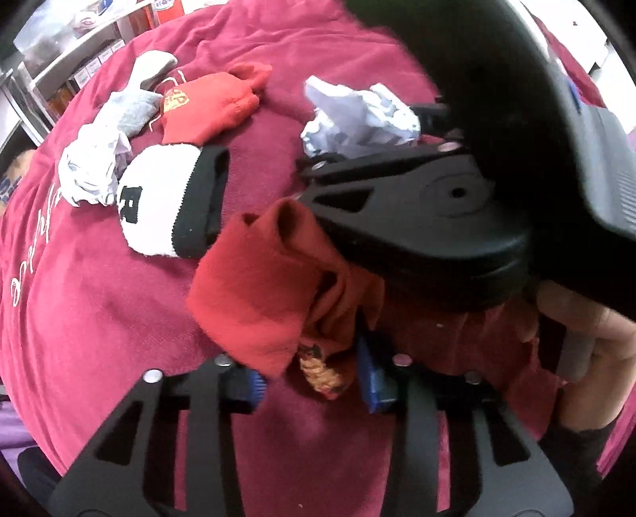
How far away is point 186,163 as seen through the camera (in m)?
0.119

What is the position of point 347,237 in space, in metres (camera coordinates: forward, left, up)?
(0.067, -0.010, 0.004)

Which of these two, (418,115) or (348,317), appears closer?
(348,317)

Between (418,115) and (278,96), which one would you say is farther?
(278,96)

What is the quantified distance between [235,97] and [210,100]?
0.058ft

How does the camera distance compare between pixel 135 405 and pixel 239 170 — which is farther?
pixel 239 170

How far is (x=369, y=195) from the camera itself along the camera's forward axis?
6.8cm

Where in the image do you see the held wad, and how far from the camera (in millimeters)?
(358, 119), 97 millimeters

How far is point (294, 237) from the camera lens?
0.238ft

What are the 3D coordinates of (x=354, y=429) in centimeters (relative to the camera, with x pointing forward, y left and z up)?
(9.8, -2.2, -8.8)

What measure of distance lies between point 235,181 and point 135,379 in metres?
0.134

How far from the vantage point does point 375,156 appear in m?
0.084

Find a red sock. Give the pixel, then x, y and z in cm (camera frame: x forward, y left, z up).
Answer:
[258, 290], at (7.3, 1.6, -1.1)

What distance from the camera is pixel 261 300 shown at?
0.239ft

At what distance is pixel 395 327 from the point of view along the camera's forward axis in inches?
4.64

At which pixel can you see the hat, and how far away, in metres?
(167, 203), 0.106 metres

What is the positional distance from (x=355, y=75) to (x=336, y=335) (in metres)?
0.221

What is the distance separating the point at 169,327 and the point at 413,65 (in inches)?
13.49

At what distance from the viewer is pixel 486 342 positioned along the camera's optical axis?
0.116 meters

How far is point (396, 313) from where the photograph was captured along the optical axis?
121 mm
